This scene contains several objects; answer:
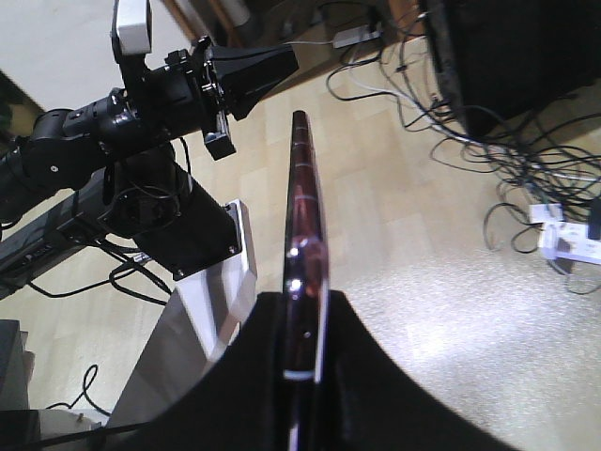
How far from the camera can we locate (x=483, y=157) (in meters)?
1.420

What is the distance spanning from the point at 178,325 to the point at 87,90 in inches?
82.10

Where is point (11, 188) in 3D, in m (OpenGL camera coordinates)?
(-0.255, 0.020, -0.408)

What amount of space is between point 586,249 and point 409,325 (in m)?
0.457

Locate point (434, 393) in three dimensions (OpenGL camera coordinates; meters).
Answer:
(0.286, -0.399, -1.028)

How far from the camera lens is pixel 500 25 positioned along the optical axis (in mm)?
1175

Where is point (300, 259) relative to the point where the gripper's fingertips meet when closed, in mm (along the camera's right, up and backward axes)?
(-1, 20, 22)

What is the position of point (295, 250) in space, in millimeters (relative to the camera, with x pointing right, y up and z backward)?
(-2, -8, -100)

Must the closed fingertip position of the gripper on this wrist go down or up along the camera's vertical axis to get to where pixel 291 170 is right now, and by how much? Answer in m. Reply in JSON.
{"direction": "up", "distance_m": 0.043}

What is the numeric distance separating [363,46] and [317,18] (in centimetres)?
42.7

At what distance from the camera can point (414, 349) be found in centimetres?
117.3

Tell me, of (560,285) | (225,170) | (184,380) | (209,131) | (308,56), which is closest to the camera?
(209,131)

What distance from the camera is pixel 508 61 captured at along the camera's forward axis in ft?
4.133

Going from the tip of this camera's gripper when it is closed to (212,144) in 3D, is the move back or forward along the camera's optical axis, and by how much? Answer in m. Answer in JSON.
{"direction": "forward", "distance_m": 0.254}

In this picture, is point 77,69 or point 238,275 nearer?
point 238,275

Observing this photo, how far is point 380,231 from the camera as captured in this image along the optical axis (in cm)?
141.8

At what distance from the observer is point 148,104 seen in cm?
38.7

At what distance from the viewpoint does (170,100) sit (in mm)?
386

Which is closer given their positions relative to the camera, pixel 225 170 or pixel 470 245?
pixel 470 245

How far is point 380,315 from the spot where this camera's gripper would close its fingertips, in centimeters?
118.4

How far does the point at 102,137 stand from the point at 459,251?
3.541 ft

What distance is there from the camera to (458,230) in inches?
51.83

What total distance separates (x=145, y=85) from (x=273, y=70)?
0.109m

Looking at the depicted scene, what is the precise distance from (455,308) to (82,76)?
195.5cm

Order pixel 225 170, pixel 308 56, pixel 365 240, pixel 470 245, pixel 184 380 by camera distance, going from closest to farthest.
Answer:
pixel 184 380
pixel 470 245
pixel 365 240
pixel 225 170
pixel 308 56

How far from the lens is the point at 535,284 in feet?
3.780

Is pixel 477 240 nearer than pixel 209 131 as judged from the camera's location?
No
